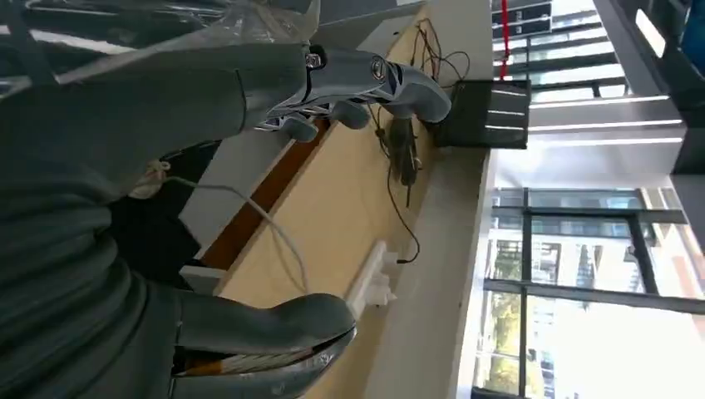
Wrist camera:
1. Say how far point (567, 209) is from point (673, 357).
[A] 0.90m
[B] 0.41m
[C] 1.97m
[C] 1.97m
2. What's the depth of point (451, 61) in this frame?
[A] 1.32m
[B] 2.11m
[A] 1.32m
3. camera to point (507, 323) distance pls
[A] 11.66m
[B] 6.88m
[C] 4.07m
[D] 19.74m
[C] 4.07m
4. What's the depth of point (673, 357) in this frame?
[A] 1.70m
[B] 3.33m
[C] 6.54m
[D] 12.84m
[B] 3.33m
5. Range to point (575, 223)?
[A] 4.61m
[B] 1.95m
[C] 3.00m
[A] 4.61m
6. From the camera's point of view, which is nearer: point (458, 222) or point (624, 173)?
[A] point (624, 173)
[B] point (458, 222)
[B] point (458, 222)
